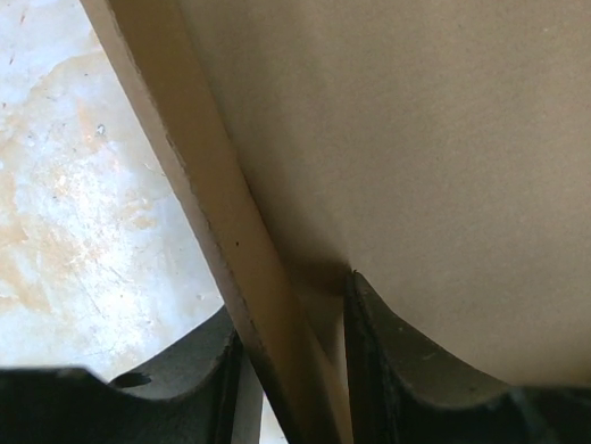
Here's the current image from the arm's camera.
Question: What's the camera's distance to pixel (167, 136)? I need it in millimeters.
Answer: Approx. 82 mm.

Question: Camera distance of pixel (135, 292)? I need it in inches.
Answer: Approx. 6.1 in.

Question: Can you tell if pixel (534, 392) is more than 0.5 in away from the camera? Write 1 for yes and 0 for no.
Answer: 1

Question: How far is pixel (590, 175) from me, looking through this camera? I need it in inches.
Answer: Approx. 5.6 in.

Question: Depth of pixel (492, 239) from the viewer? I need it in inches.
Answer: Approx. 5.8 in.

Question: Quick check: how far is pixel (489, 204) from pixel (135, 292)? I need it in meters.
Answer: Approx. 0.111 m.

